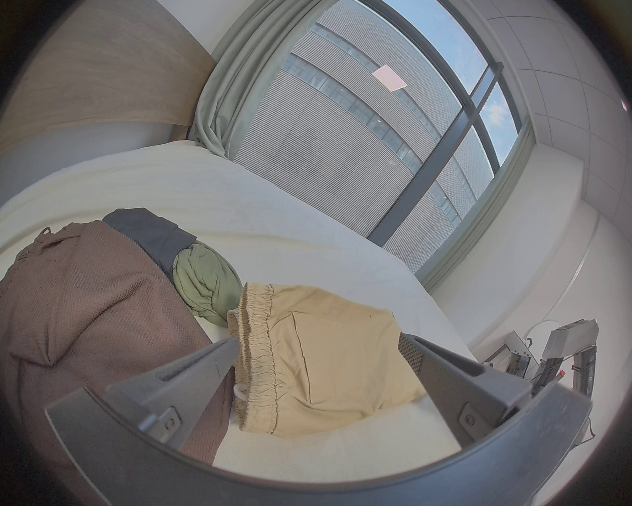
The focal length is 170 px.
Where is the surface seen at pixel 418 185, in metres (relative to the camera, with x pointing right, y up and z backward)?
(0.855, 0.569, -1.234)

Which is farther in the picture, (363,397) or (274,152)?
(274,152)

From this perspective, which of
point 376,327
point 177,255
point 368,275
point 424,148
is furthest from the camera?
point 424,148

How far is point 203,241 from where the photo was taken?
288 mm

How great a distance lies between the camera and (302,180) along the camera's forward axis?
45.03 inches

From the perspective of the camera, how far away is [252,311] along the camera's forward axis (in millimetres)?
171

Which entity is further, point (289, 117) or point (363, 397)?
point (289, 117)

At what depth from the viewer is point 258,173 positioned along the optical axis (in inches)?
41.26

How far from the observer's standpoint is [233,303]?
0.692ft

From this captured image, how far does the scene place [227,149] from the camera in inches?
32.41

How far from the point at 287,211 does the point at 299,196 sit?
1.847 ft

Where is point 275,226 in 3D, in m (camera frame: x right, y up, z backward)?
(-0.127, 0.084, -0.518)

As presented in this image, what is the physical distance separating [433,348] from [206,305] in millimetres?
237

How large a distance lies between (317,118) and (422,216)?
3.965ft

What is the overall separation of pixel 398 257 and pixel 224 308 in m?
1.71

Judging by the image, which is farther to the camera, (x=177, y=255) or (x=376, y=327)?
(x=376, y=327)

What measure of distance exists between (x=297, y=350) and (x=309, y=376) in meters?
0.04

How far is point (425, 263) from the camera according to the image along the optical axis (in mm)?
1667

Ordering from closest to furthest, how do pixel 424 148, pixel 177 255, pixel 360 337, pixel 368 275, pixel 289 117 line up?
1. pixel 177 255
2. pixel 360 337
3. pixel 368 275
4. pixel 289 117
5. pixel 424 148

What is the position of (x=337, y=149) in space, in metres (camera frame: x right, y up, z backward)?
(0.149, 0.717, -1.063)

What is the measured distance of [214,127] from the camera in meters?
0.70

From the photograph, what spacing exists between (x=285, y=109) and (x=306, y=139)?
0.766ft

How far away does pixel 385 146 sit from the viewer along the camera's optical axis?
3.586ft
